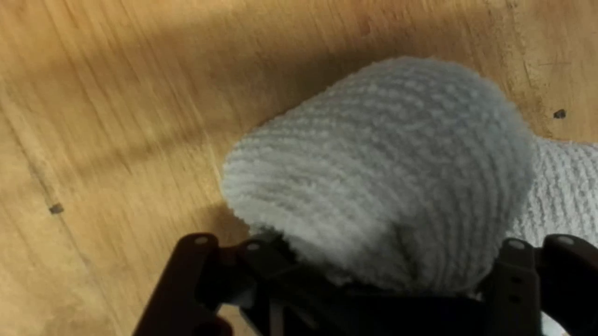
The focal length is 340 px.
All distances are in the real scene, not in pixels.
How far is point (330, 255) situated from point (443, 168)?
0.05 m

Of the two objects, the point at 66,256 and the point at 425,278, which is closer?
the point at 425,278

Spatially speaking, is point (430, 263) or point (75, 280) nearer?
point (430, 263)

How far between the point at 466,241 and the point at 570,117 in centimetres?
10.4

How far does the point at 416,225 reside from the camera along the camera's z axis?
10.7cm

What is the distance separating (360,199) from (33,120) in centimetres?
13.8

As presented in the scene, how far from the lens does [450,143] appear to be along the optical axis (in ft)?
0.36

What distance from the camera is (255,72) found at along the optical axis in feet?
0.48

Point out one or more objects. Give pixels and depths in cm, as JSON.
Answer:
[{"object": "off-white towel", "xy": [373, 154], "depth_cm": 11.2}]

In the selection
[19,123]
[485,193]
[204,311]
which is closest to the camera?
[204,311]

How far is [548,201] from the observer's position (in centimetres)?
14.3

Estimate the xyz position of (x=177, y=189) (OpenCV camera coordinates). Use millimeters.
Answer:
(-54, 9, 151)

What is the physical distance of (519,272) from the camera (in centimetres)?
9.6

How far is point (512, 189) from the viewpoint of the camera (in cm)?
11.3

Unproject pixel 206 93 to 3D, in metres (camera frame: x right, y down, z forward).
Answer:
(-0.040, -0.033, 0.147)

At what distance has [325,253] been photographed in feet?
0.38

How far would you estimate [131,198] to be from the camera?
15.0 cm

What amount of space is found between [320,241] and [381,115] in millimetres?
47
